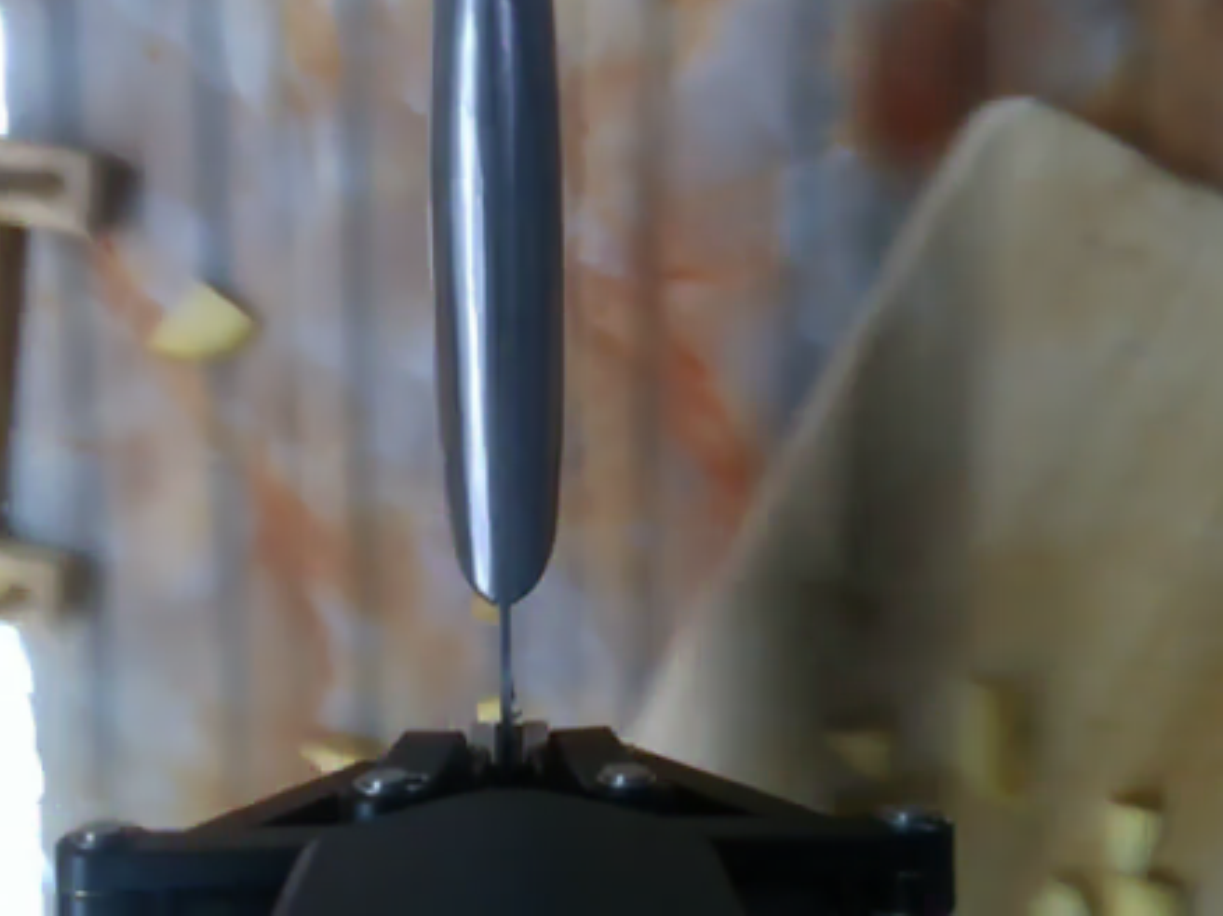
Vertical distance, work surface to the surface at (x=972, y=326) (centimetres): 1.7
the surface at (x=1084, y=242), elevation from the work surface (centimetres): 1.6
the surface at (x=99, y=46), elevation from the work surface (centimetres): 0.0
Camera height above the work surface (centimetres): 34.2
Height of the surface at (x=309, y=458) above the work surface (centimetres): 0.0
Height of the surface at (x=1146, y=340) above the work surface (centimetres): 1.6
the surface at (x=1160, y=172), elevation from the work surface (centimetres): 1.6
